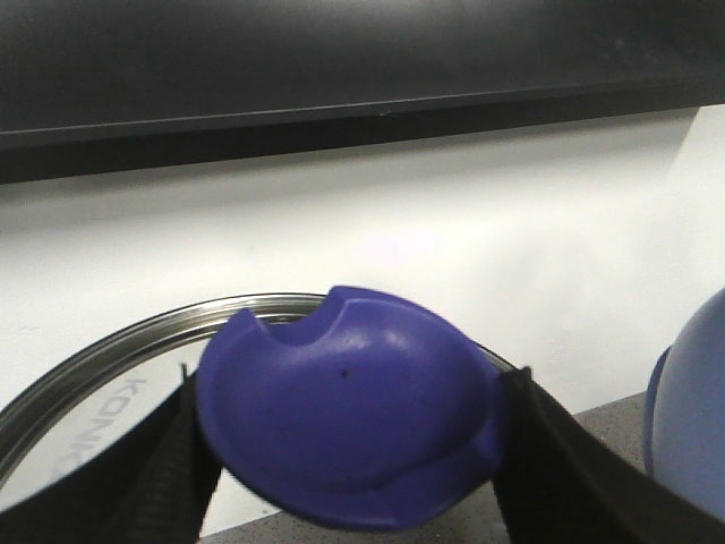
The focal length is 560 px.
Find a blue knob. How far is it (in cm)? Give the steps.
Position in the image: (358, 413)
Edges: (198, 394), (504, 422)
Size in pixels = sqrt((504 - 198)^2 + (422 - 394)^2) = 307 px
Actual size: about 5.6 cm
Depth = focal length * actual size / size in pixels = 560 * 5.6 / 307 = 10.2 cm
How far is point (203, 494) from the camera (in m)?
0.096
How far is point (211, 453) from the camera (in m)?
0.099
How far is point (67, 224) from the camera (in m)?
0.304
